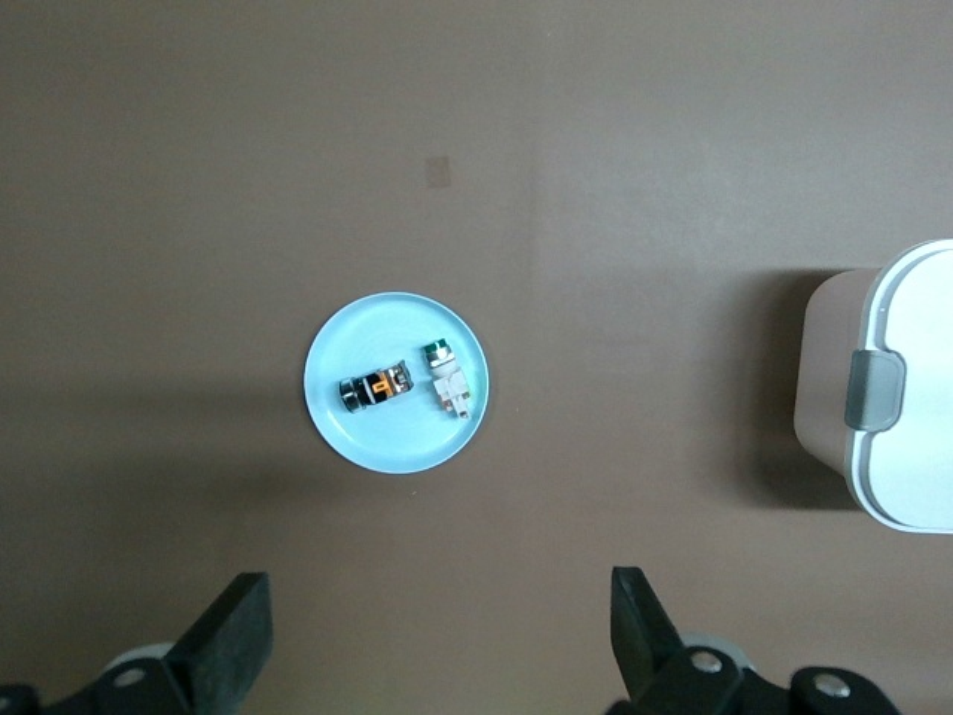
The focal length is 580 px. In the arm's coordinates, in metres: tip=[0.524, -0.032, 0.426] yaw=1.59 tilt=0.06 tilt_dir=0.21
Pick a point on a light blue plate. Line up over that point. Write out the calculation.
Light blue plate: at (390, 441)
Spot straight below the gripper: (466, 363)
Error right in the image ≈ -0.081 m
Error up in the image ≈ -0.080 m
Image right, in the arm's axes = (cos(yaw), sin(yaw)) = (cos(1.59), sin(1.59)) = (-0.019, 1.000)
Image up, in the arm's axes = (-sin(yaw), cos(yaw)) = (-1.000, -0.019)
Move = error right × image right + error up × image up = -0.081 × (-0.019, 1.000) + (-0.080) × (-1.000, -0.019) = (0.082, -0.079) m
Goal = tip + move = (0.524, -0.032) + (0.082, -0.079) = (0.606, -0.111) m
Distance to move = √(0.082² + (-0.079)²) = 0.114 m
Lined up before the move (within 0.02 m)? 0.114 ≥ 0.02, so no
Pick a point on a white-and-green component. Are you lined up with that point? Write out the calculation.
White-and-green component: at (447, 391)
Spot straight below the gripper: (466, 363)
Error right in the image ≈ -0.018 m
Error up in the image ≈ -0.023 m
Image right, in the arm's axes = (cos(yaw), sin(yaw)) = (cos(1.59), sin(1.59)) = (-0.019, 1.000)
Image up, in the arm's axes = (-sin(yaw), cos(yaw)) = (-1.000, -0.019)
Move = error right × image right + error up × image up = -0.018 × (-0.019, 1.000) + (-0.023) × (-1.000, -0.019) = (0.023, -0.018) m
Goal = tip + move = (0.524, -0.032) + (0.023, -0.018) = (0.547, -0.050) m
Distance to move = √(0.023² + (-0.018)²) = 0.029 m
Lined up (within 0.02 m)? 0.029 ≥ 0.02, so no
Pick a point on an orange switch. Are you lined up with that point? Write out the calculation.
Orange switch: at (374, 388)
Spot straight below the gripper: (466, 363)
Error right in the image ≈ -0.089 m
Error up in the image ≈ -0.018 m
Image right, in the arm's axes = (cos(yaw), sin(yaw)) = (cos(1.59), sin(1.59)) = (-0.019, 1.000)
Image up, in the arm's axes = (-sin(yaw), cos(yaw)) = (-1.000, -0.019)
Move = error right × image right + error up × image up = -0.089 × (-0.019, 1.000) + (-0.018) × (-1.000, -0.019) = (0.020, -0.089) m
Goal = tip + move = (0.524, -0.032) + (0.020, -0.089) = (0.544, -0.121) m
Distance to move = √(0.020² + (-0.089)²) = 0.091 m
Lined up (within 0.02 m)? 0.091 ≥ 0.02, so no
